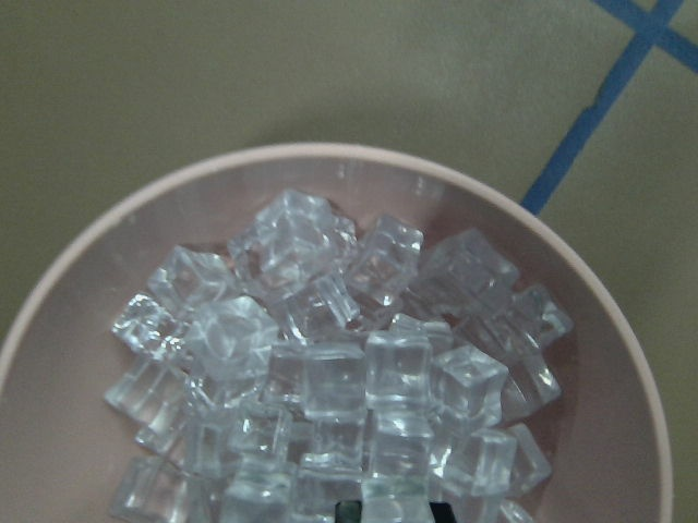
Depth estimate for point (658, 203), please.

roughly 0.235 m

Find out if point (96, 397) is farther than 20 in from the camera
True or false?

false

